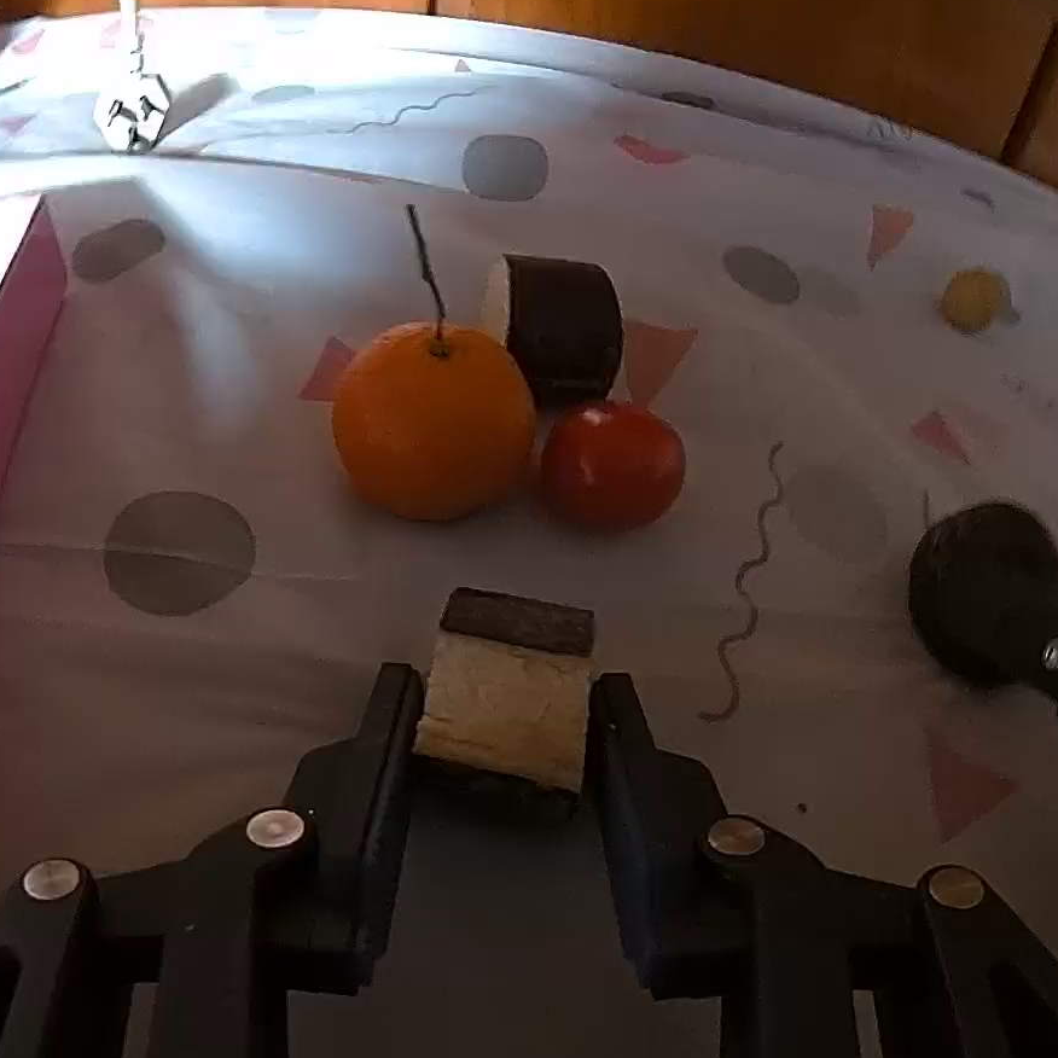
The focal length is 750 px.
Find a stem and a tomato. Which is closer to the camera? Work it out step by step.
Stem: at (423, 262), depth ≈ 21.2 cm
Tomato: at (611, 464), depth ≈ 14.7 cm
Depths: 14.7 < 21.2
Closer: tomato
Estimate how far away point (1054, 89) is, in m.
0.344
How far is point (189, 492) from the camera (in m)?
0.144
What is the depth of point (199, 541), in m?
0.137
